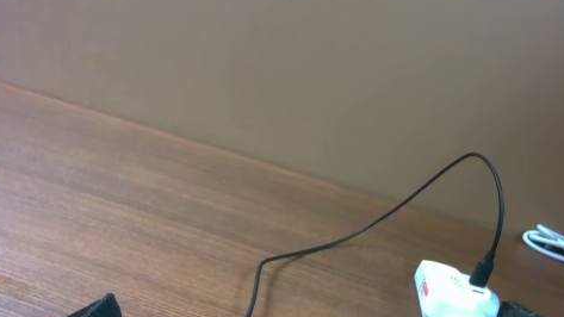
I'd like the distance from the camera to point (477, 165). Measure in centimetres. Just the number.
57
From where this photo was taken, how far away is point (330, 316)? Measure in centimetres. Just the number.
35
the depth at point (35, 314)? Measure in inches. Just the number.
12
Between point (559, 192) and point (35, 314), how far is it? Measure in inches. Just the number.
26
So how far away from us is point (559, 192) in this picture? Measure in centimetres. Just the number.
56
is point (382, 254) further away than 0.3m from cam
Yes
